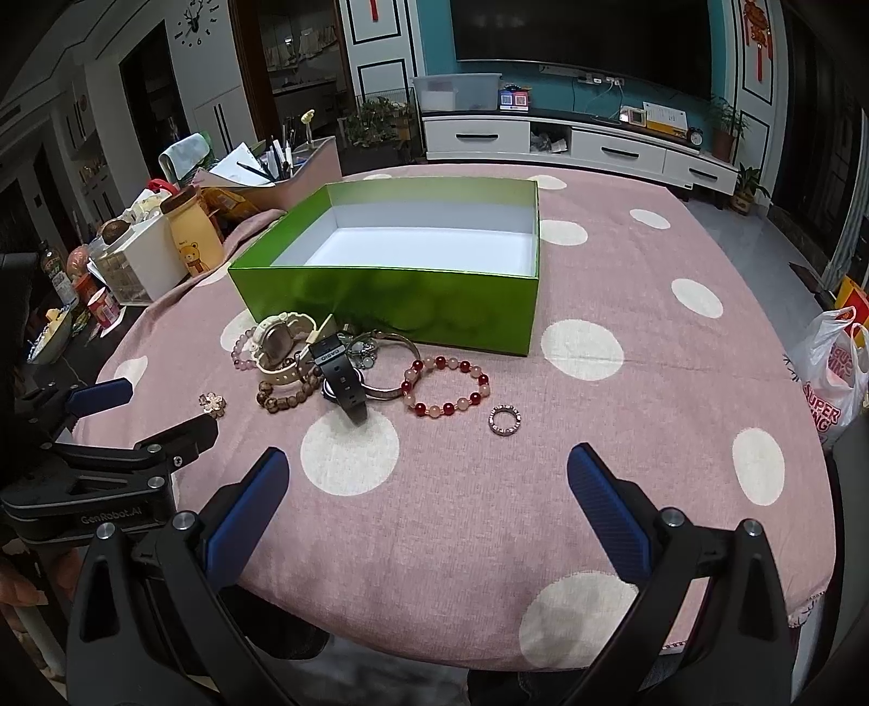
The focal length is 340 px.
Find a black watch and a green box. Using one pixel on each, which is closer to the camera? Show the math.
Black watch: pixel (330, 354), depth ≈ 19.5 cm
Green box: pixel (427, 258), depth ≈ 36.1 cm
Compare the depths: 19.5 < 36.1
Answer: black watch
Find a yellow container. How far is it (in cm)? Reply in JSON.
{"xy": [197, 241], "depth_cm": 39.2}
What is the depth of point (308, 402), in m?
0.248
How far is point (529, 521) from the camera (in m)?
0.172
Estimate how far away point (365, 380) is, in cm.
25.7
